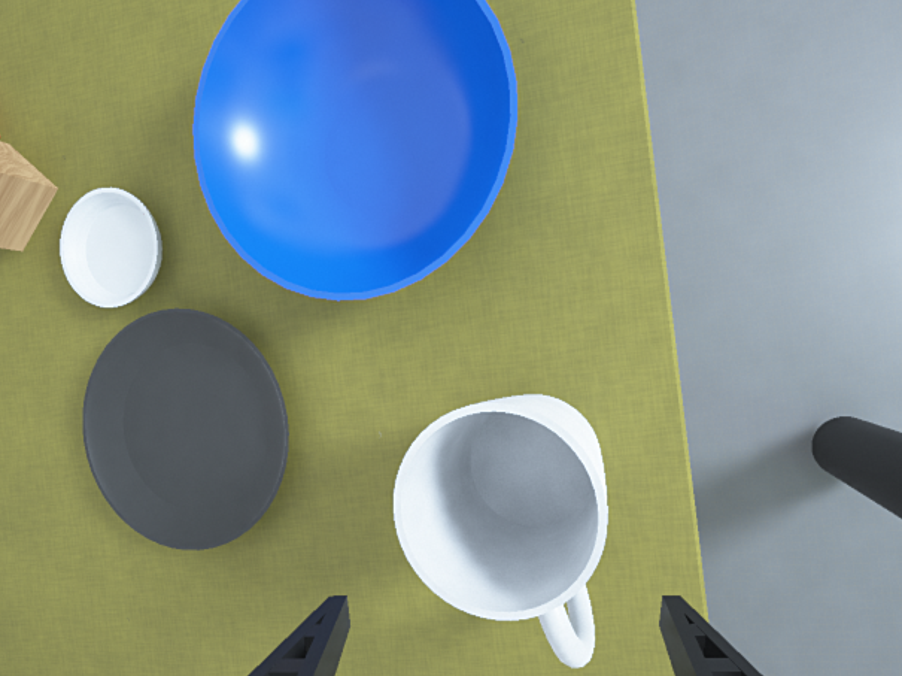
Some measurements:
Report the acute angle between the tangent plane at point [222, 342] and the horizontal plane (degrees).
23°.
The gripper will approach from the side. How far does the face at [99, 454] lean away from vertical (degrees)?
59°.
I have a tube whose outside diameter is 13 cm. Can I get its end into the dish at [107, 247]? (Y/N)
N.
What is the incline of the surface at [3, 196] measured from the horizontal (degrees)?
90°.
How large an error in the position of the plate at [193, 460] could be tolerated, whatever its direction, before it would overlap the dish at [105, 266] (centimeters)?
1 cm.
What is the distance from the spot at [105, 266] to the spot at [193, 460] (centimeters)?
12 cm.
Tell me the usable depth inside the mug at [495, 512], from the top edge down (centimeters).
7 cm.
